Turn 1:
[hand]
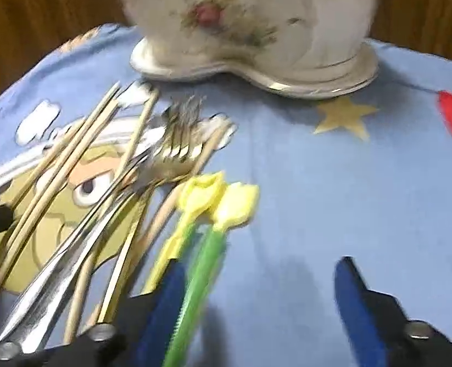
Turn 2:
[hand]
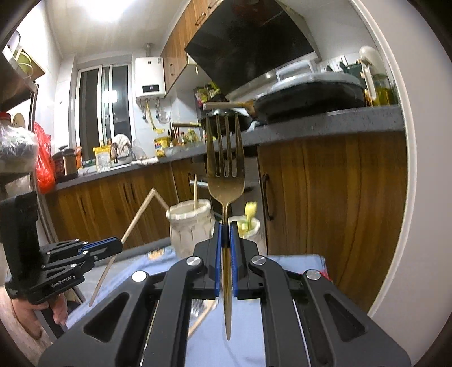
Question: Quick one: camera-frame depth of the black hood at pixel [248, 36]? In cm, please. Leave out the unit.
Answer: 77.0

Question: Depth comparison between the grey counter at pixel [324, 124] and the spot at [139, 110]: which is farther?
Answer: spot at [139, 110]

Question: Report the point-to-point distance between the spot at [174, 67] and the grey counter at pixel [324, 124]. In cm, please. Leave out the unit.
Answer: 167.0

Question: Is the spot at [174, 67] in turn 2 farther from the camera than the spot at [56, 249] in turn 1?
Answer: yes

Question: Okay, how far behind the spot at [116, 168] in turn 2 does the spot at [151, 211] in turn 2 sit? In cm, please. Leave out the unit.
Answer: 19.5

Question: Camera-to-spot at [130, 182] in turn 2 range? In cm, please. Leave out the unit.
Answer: 127.3

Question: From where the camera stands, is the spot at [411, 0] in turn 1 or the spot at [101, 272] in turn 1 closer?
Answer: spot at [101, 272] in turn 1

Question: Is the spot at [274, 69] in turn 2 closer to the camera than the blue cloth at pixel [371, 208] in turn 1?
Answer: no

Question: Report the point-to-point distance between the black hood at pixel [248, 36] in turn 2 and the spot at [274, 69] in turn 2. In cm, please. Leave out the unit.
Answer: 27.3

